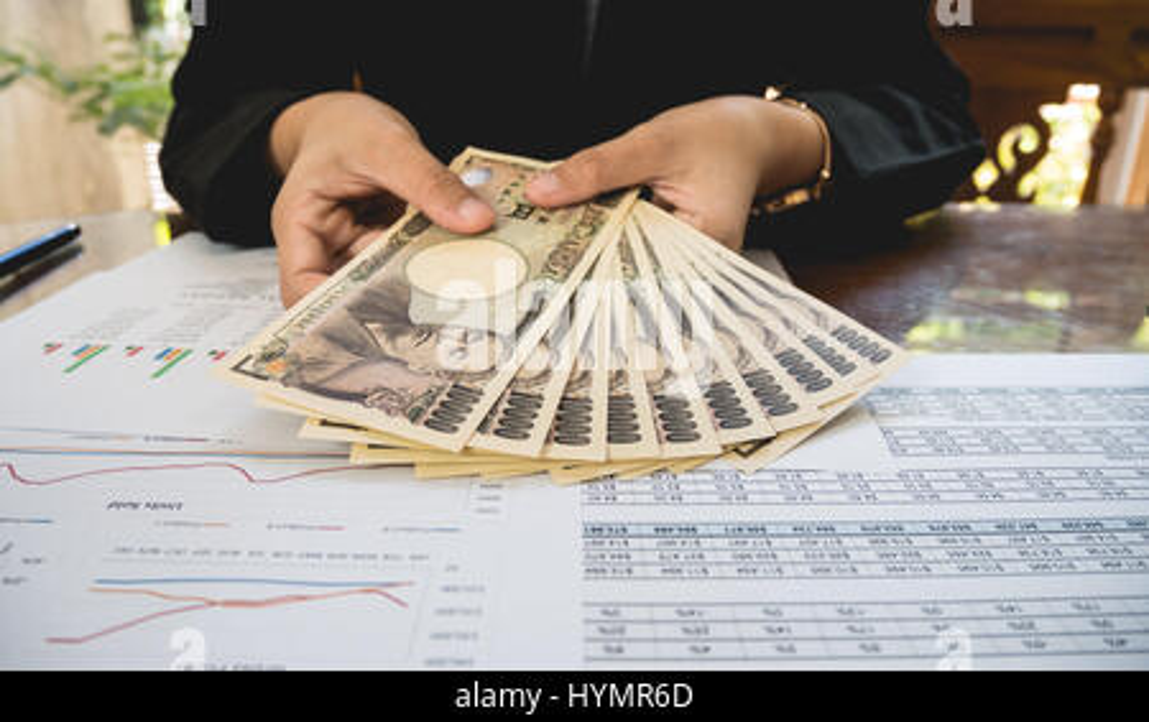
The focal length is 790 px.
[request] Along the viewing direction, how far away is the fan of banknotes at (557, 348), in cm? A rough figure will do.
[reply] The depth is 32 cm.
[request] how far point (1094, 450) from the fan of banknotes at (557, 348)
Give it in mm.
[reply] About 201 mm apart.
